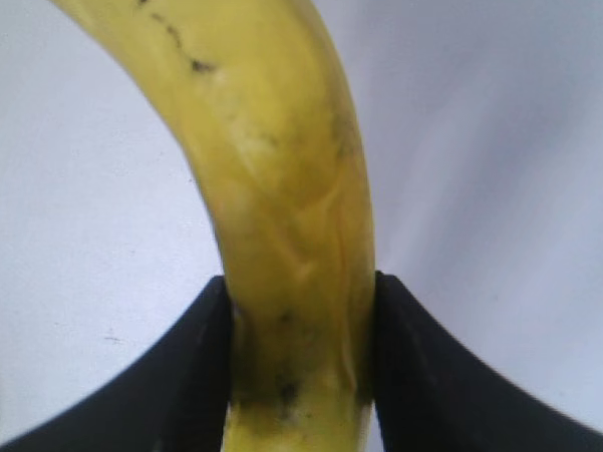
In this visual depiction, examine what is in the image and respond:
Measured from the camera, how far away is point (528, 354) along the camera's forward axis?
0.742ft

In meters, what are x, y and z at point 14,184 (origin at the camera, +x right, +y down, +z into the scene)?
(-0.114, -0.016, 0.198)

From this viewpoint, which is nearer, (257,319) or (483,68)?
(257,319)

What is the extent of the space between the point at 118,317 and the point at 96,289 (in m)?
0.016

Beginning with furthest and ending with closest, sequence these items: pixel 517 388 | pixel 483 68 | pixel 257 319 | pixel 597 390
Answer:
pixel 597 390, pixel 483 68, pixel 257 319, pixel 517 388

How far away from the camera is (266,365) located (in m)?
0.100

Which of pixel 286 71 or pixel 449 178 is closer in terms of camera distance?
pixel 286 71

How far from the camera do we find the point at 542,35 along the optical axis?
0.181m

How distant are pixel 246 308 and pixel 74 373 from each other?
165 mm

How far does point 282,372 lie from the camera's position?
0.100 meters

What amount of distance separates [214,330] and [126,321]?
140mm

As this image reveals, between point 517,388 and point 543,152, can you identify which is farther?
point 543,152

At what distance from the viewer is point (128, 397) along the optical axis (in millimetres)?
72

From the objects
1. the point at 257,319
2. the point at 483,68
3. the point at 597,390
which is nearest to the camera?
the point at 257,319

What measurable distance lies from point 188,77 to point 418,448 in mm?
72

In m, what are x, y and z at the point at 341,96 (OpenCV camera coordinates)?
(0.007, -0.023, 0.088)

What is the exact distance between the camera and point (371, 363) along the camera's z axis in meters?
0.110

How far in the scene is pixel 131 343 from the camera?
22.2 centimetres

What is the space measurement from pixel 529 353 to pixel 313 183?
184 mm

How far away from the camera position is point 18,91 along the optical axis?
18.6cm

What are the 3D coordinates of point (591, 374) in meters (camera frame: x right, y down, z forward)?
(0.134, 0.068, 0.230)

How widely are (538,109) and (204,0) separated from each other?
155 mm

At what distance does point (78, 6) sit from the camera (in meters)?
0.087
